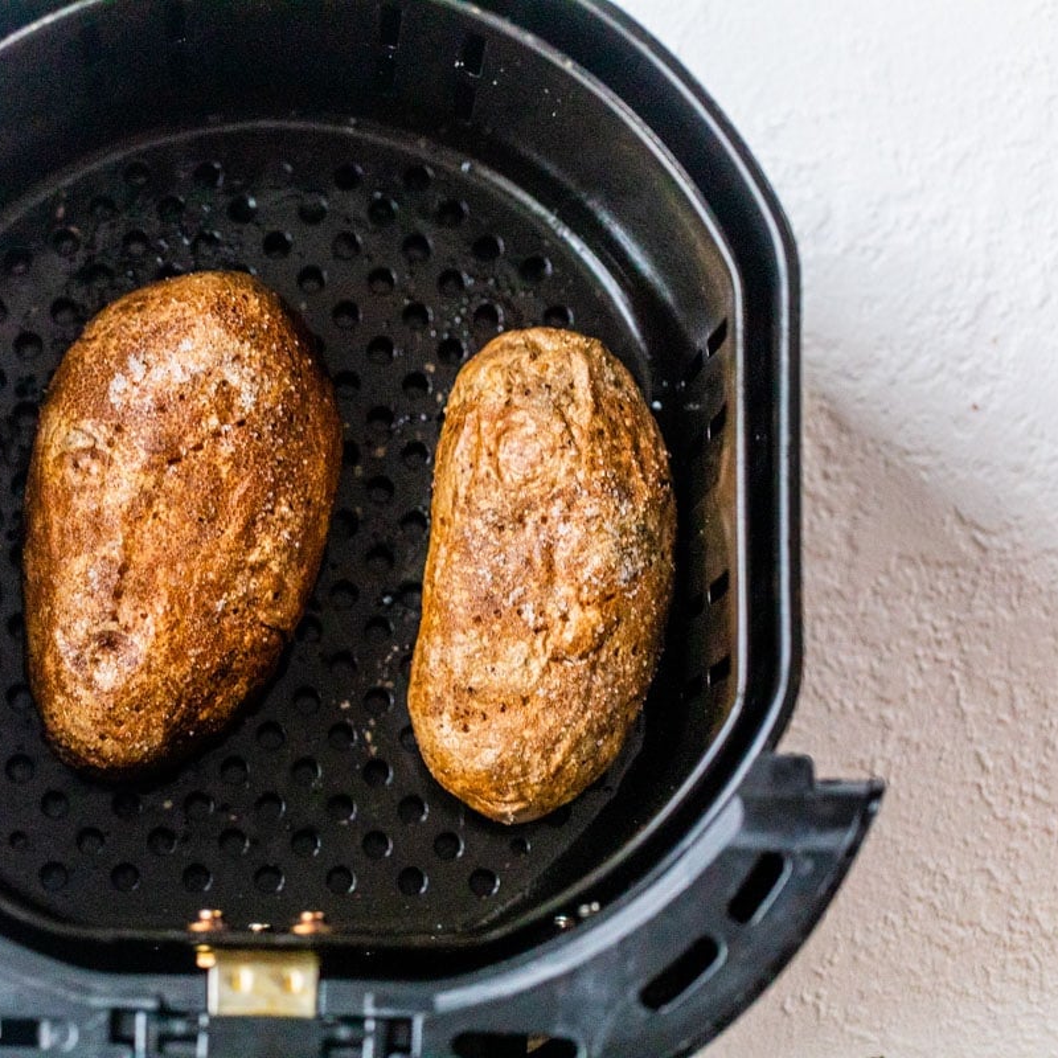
Q1. Give me the range from the camera to the seasoned potato located at (171, 516). Report lengths in meters. A rough figure will do. Leave out the unit.
A1. 0.51

Q2. Let me know the depth of the perforated basket floor. Report lengths in meters. A rough figure will do. Leave out the unit.
A2. 0.54

Q3. Distance of the spot at (277, 267) from the lens, in meters? A rough figure will do. Leave out the unit.
A3. 0.55

Q4. Taking 1 meter as the threshold, is the spot at (426, 303) beyond it from the camera? True or false?
A4. False.

Q5. depth from camera for the spot at (841, 665)
Report lengths in meters. A rough figure will do. Leave out the unit.
A5. 0.57

